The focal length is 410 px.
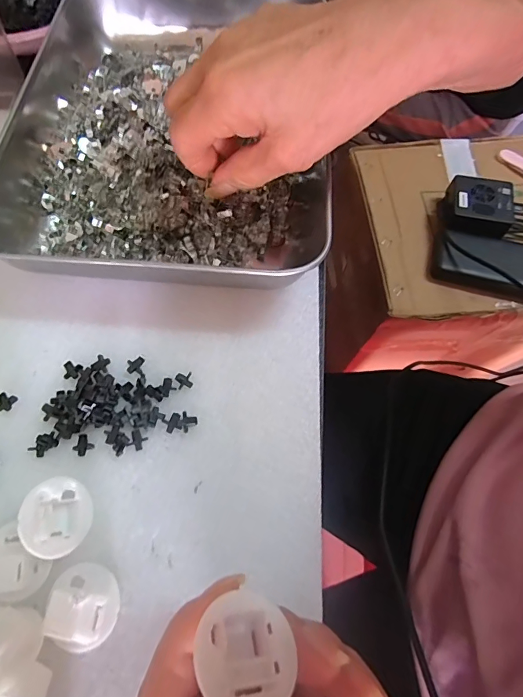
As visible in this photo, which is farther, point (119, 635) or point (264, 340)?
point (264, 340)

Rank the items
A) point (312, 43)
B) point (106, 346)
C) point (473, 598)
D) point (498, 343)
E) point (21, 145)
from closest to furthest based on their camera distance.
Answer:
point (312, 43), point (106, 346), point (21, 145), point (473, 598), point (498, 343)

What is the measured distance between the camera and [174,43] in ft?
1.01

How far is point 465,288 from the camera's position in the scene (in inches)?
22.36

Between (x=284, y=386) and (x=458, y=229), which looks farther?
(x=458, y=229)

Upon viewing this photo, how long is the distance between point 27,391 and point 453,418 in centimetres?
40.1

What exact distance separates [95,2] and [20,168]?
15.8cm

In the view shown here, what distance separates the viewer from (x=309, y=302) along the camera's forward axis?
0.814 feet

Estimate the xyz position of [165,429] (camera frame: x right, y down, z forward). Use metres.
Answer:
(-0.052, 0.042, 0.222)

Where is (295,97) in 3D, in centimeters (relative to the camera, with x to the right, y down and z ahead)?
(1.5, -11.0, 16.9)

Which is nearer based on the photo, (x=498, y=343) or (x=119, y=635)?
(x=119, y=635)

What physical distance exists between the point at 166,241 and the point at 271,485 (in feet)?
0.49

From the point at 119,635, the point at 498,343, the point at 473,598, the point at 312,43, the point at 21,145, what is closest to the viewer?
the point at 312,43

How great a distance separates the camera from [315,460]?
221 mm

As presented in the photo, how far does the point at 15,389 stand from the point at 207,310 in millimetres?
116

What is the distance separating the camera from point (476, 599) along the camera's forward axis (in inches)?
11.23

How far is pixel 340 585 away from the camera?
45.4 centimetres

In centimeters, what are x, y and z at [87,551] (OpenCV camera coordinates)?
(-8.4, 9.6, 20.4)

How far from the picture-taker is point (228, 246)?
252 mm

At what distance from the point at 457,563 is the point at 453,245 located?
39.5 centimetres

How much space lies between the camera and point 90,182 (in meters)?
0.25

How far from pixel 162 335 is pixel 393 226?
0.47 m

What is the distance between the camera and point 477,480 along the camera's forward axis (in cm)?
32.5
